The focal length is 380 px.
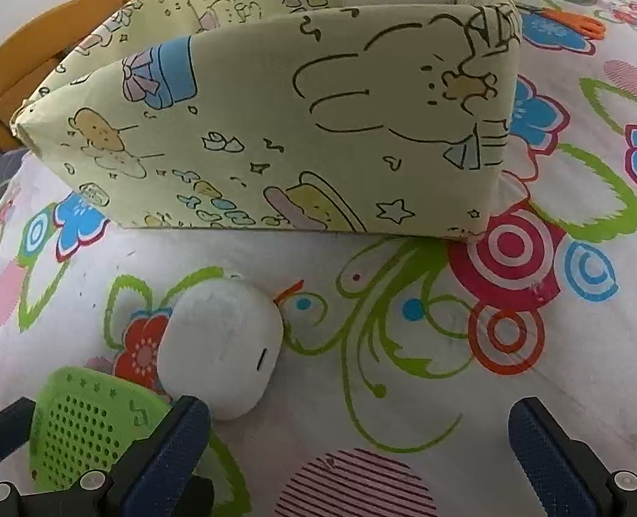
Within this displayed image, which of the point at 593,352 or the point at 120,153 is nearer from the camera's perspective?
the point at 593,352

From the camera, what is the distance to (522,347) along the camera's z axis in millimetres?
118

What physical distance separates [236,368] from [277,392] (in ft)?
0.068

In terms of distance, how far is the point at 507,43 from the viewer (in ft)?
0.226

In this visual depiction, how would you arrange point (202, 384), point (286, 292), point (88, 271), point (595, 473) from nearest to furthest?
point (595, 473) → point (202, 384) → point (286, 292) → point (88, 271)

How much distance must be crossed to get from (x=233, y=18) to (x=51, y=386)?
238 mm

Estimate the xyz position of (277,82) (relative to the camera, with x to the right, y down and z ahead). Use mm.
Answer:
(-12, -47, 93)

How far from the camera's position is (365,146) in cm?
10.9

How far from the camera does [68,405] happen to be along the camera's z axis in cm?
12.4

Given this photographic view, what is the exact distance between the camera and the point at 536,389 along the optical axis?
109 mm

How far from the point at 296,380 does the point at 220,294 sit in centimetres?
4.3

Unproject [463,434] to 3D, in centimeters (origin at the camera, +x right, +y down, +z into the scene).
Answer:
(4.8, 5.8, 10.9)

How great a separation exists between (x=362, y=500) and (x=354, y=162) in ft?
0.363

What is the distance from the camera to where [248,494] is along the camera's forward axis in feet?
0.379

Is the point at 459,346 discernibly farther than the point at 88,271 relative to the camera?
No

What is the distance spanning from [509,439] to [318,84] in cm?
12.0

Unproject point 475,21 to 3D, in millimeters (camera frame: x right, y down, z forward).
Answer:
(33, -54, 67)

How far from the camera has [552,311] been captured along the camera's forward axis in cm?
12.1

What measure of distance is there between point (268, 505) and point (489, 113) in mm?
143

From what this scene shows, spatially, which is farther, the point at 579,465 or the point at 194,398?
the point at 194,398

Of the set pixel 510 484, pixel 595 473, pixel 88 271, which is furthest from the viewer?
pixel 88 271

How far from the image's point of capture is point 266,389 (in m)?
0.135

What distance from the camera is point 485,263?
13.9 centimetres
